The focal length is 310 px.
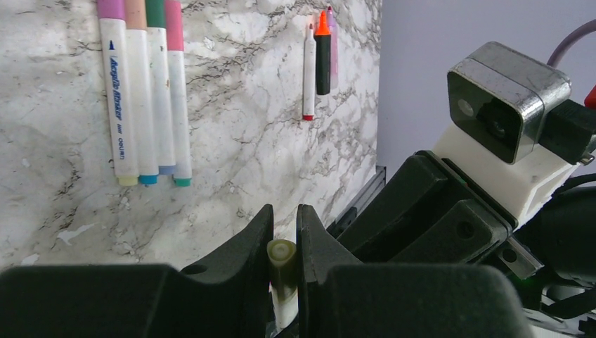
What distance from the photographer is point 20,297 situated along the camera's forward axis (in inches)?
1.25

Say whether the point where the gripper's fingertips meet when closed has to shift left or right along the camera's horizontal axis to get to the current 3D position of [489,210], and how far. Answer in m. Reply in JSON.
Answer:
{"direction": "right", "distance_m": 0.093}

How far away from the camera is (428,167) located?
15.3cm

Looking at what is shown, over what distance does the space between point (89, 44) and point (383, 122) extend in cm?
63.5

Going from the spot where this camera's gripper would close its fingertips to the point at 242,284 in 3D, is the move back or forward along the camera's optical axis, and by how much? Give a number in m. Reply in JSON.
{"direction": "back", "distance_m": 0.089}

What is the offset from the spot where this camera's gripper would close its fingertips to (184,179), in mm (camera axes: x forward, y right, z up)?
(68, -76, 14)

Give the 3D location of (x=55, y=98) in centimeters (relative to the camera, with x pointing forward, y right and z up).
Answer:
(15.1, -12.3, 3.7)

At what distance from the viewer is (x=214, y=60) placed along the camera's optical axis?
0.789 ft

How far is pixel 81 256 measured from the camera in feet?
0.56

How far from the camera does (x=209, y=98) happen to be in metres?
0.24

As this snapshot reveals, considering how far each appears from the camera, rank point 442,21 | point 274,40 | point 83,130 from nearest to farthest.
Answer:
point 83,130 → point 274,40 → point 442,21

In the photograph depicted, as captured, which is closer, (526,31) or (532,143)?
(532,143)

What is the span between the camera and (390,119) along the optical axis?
2.314 feet

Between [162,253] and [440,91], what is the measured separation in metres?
0.62

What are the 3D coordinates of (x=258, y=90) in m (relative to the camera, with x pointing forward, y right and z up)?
(0.294, -0.041, 0.079)

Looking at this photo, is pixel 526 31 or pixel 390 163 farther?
pixel 390 163

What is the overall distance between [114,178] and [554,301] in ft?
1.04

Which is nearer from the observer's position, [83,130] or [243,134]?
[83,130]

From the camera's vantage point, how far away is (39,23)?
142 millimetres

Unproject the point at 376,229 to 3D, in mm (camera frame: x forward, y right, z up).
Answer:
(160, 40, -29)

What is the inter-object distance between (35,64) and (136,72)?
4.5cm

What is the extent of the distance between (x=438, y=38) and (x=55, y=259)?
26.88 inches

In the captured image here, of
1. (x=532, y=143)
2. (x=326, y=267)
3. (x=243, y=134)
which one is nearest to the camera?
(x=326, y=267)

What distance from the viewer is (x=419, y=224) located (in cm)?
15.9

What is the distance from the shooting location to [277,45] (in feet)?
1.02

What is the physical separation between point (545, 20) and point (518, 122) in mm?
582

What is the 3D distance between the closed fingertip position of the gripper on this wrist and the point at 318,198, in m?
0.31
